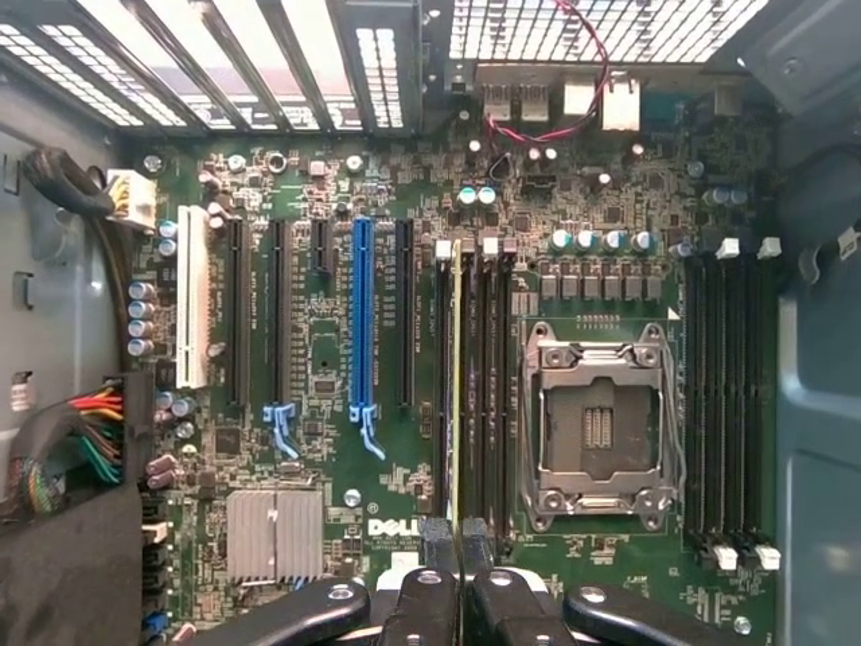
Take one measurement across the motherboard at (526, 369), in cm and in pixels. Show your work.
Physical span ≈ 31.0 cm
Opposite edges: (153, 368), (774, 370)
Span in pixels = √((774 − 153)² + (370 − 368)²) = 621 px
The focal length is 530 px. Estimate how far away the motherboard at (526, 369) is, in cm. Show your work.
Depth = focal length × physical span ÷ span in pixels = 530 × 31.0 ÷ 621 = 26.5 cm
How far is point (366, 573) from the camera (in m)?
0.262
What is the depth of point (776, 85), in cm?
21.3
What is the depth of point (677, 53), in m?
0.221
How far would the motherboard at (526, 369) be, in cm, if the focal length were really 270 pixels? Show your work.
Depth = focal length × physical span ÷ span in pixels = 270 × 31.0 ÷ 621 = 13.5 cm
